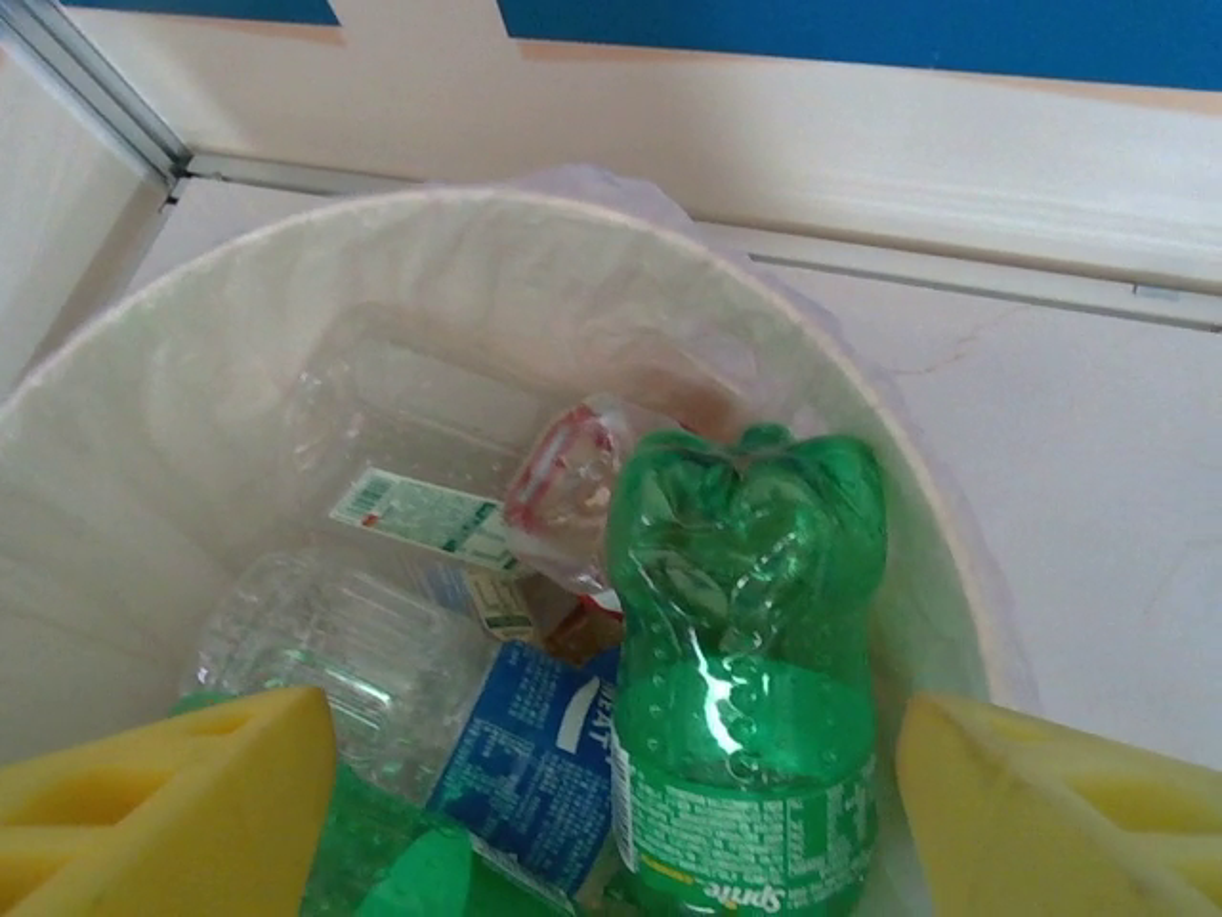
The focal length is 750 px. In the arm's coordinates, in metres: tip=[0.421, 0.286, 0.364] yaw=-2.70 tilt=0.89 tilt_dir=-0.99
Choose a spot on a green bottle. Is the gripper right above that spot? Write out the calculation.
Green bottle: pixel (747, 648)
Going straight down, the gripper lands at: (668, 749)
Offset right in the picture ≈ 0.017 m
Offset up in the picture ≈ 0.018 m
Picture right, in the arm's axes = (cos(yaw), sin(yaw)) = (cos(-2.70), sin(-2.70)) = (-0.904, -0.427)
Picture up, in the arm's axes = (-sin(yaw), cos(yaw)) = (0.427, -0.904)
Move = offset right · picture right + offset up · picture up = 0.017 · (-0.904, -0.427) + 0.018 · (0.427, -0.904) = (-0.008, -0.024) m
Target = tip + move = (0.421, 0.286) + (-0.008, -0.024) = (0.413, 0.262) m
Distance to move = √((-0.008)² + (-0.024)²) = 0.025 m
Lined up (within 0.02 m)? 0.025 ≥ 0.02, so no
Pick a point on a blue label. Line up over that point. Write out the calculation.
Blue label: pixel (526, 755)
Going straight down, the gripper lands at: (668, 749)
Offset right in the picture ≈ -0.042 m
Offset up in the picture ≈ 0.000 m
Picture right, in the arm's axes = (cos(yaw), sin(yaw)) = (cos(-2.70), sin(-2.70)) = (-0.904, -0.427)
Picture up, in the arm's axes = (-sin(yaw), cos(yaw)) = (0.427, -0.904)
Move = offset right · picture right + offset up · picture up = -0.042 · (-0.904, -0.427) + 0.000 · (0.427, -0.904) = (0.038, 0.018) m
Target = tip + move = (0.421, 0.286) + (0.038, 0.018) = (0.459, 0.304) m
Distance to move = √(0.038² + 0.018²) = 0.042 m
Lined up already (within 0.02 m)? 0.042 ≥ 0.02, so no
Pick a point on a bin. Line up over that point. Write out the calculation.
Bin: pixel (230, 383)
Going straight down, the gripper lands at: (668, 749)
Offset right in the picture ≈ -0.135 m
Offset up in the picture ≈ 0.106 m
Picture right, in the arm's axes = (cos(yaw), sin(yaw)) = (cos(-2.70), sin(-2.70)) = (-0.904, -0.427)
Picture up, in the arm's axes = (-sin(yaw), cos(yaw)) = (0.427, -0.904)
Move = offset right · picture right + offset up · picture up = -0.135 · (-0.904, -0.427) + 0.106 · (0.427, -0.904) = (0.167, -0.038) m
Target = tip + move = (0.421, 0.286) + (0.167, -0.038) = (0.588, 0.248) m
Distance to move = √(0.167² + (-0.038)²) = 0.171 m
Lined up already (within 0.02 m)? 0.171 ≥ 0.02, so no
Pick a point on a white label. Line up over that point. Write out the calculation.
White label: pixel (411, 512)
Going straight down, the gripper lands at: (668, 749)
Offset right in the picture ≈ -0.089 m
Offset up in the picture ≈ 0.075 m
Picture right, in the arm's axes = (cos(yaw), sin(yaw)) = (cos(-2.70), sin(-2.70)) = (-0.904, -0.427)
Picture up, in the arm's axes = (-sin(yaw), cos(yaw)) = (0.427, -0.904)
Move = offset right · picture right + offset up · picture up = -0.089 · (-0.904, -0.427) + 0.075 · (0.427, -0.904) = (0.112, -0.030) m
Target = tip + move = (0.421, 0.286) + (0.112, -0.030) = (0.533, 0.256) m
Distance to move = √(0.112² + (-0.030)²) = 0.116 m
Lined up already (within 0.02 m)? 0.116 ≥ 0.02, so no
